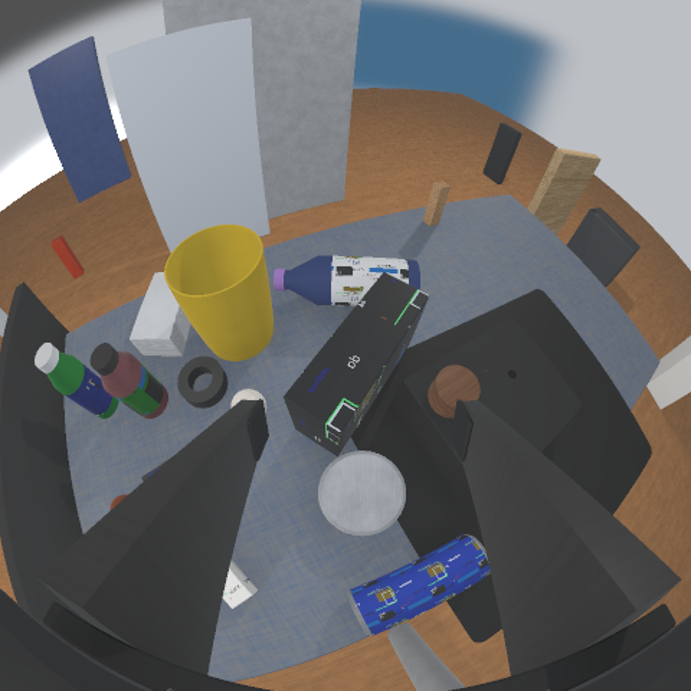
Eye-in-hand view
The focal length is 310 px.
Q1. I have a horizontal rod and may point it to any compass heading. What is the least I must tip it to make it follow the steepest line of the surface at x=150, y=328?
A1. 0 deg

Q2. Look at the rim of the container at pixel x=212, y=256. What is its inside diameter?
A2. 10 cm

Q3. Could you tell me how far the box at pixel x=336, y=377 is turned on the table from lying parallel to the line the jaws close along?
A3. 59 deg

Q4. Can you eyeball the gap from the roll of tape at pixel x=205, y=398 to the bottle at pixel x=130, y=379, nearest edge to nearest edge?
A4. 2 cm

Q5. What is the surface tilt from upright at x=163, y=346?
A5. 1 deg

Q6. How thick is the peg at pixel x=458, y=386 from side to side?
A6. 5 cm

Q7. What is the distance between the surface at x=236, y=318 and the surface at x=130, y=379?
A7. 13 cm

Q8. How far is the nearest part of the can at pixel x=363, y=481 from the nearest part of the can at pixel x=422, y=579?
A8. 4 cm

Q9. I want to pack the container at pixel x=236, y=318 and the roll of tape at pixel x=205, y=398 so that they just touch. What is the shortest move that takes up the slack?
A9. 1 cm

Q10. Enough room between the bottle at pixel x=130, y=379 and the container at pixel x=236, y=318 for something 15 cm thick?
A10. No

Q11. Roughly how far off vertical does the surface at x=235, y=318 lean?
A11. 2 deg

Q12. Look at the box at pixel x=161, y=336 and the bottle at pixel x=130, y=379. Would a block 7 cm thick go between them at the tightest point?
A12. No

